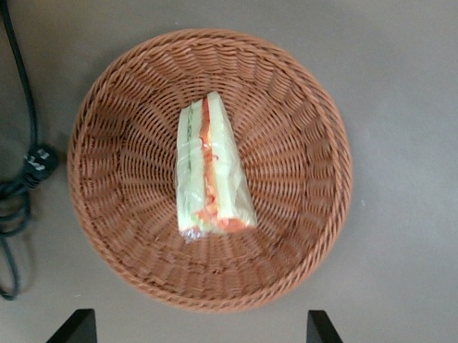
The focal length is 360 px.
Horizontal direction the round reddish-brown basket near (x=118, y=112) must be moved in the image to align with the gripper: right.
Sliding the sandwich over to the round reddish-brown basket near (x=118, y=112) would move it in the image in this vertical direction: up.
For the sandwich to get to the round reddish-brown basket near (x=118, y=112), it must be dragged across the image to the left.
